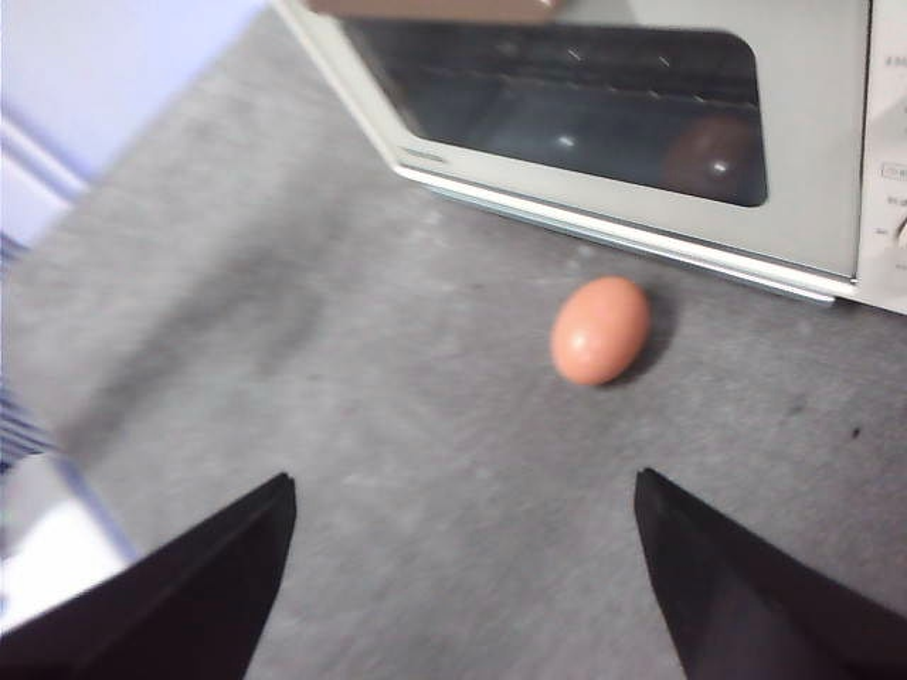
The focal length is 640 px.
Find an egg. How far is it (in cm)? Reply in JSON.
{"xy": [600, 329], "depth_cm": 31.1}
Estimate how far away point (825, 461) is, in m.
0.269
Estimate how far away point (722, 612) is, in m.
0.089
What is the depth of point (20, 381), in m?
0.568
